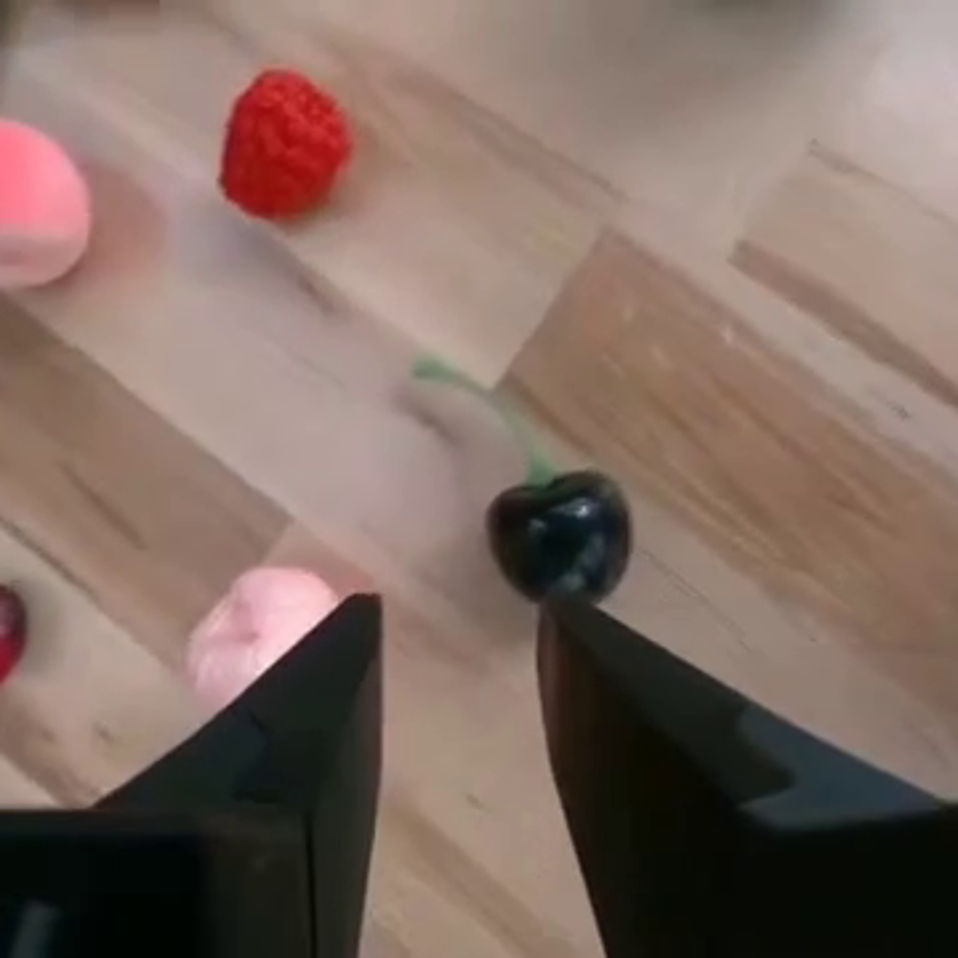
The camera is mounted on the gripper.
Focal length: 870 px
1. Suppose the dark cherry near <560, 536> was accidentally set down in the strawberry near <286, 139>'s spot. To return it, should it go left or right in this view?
right
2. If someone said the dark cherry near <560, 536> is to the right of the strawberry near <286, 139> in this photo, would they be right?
yes
